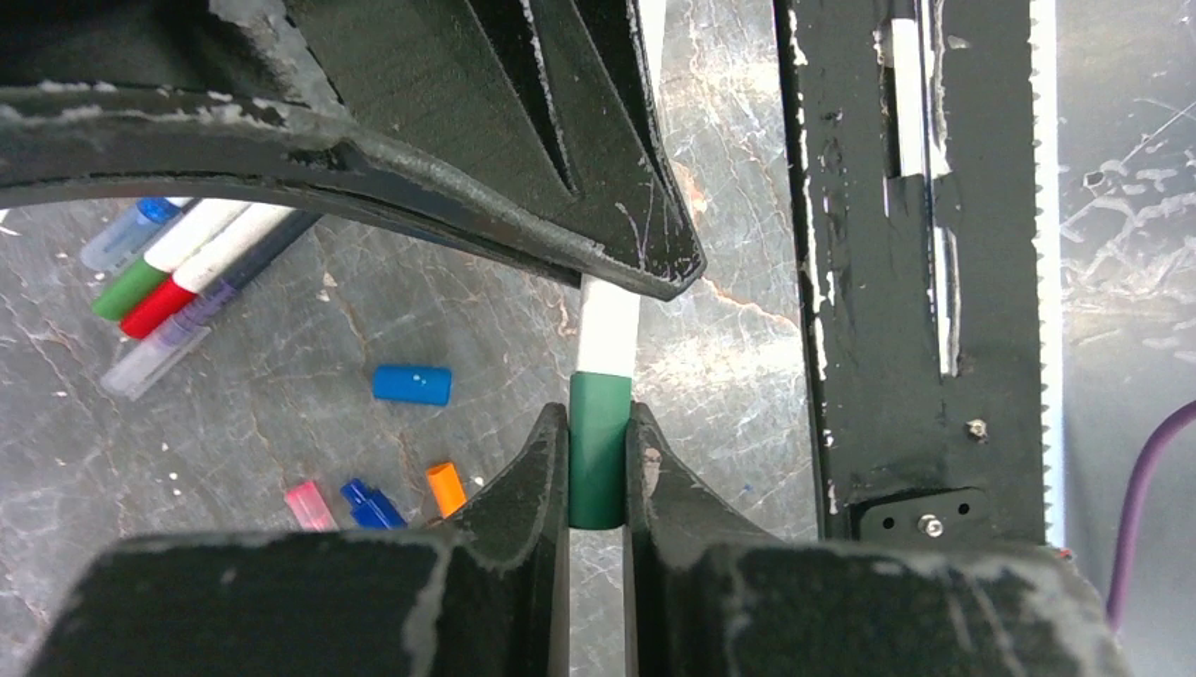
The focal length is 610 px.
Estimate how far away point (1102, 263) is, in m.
0.298
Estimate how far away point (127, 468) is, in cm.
26.2
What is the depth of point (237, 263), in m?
0.248
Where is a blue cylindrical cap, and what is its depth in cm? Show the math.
Location: (405, 381)
Edge pixels: (373, 379), (450, 388)
Apparent span = sqrt((450 - 373)**2 + (388 - 379)**2) = 78 px
True span ~ 3.2 cm
Distance from the camera = focal length * true span / apparent span = 610 * 3.2 / 78 = 25.0 cm
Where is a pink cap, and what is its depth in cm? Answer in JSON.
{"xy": [305, 499], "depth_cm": 26.3}
